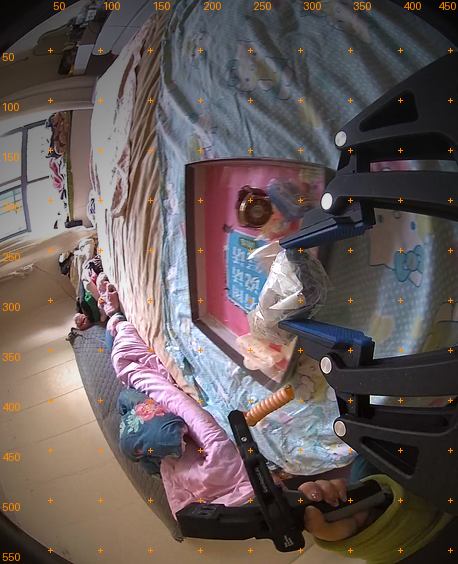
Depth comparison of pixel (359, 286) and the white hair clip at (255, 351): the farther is the white hair clip at (255, 351).
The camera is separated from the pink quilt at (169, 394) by 786 mm.
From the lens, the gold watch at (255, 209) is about 211 mm away.
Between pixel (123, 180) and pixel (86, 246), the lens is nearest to pixel (123, 180).
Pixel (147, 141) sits 431 mm from the camera.
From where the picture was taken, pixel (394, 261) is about 155 mm away.
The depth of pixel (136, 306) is 1009 mm.
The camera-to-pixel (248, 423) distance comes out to 207 mm.
